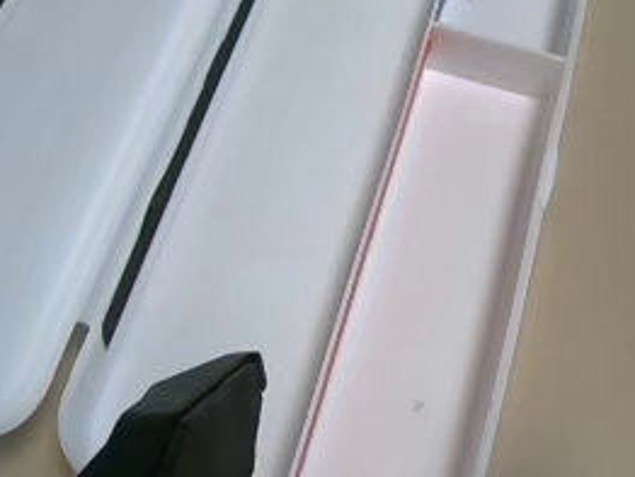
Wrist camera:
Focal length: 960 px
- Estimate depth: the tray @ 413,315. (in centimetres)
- Its depth is about 22.5 cm.
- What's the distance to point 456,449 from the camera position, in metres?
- 0.209 m or so.
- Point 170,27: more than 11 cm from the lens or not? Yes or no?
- yes
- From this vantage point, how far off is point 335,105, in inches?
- That's 10.0 in.
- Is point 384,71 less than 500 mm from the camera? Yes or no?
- yes
